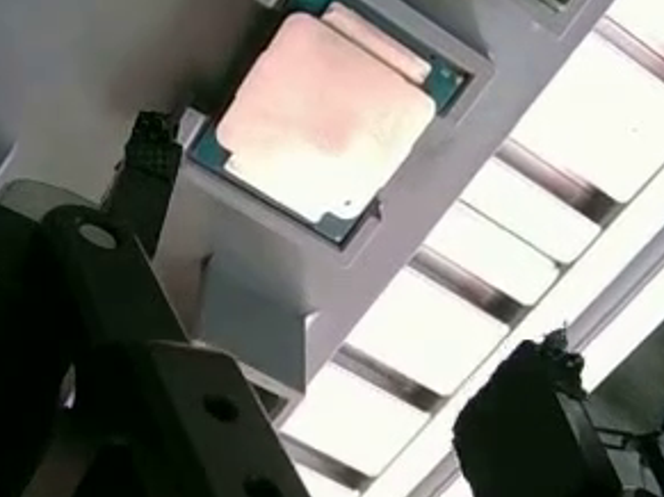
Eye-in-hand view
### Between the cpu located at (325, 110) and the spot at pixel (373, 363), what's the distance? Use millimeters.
roughly 94 mm

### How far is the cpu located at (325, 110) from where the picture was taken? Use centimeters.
roughly 22.0 cm

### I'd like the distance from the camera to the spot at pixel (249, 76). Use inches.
roughly 8.5 in

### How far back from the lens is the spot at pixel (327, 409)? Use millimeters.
roughly 288 mm

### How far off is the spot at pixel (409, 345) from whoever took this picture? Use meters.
roughly 0.278 m

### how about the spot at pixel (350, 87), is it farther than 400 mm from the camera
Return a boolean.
false

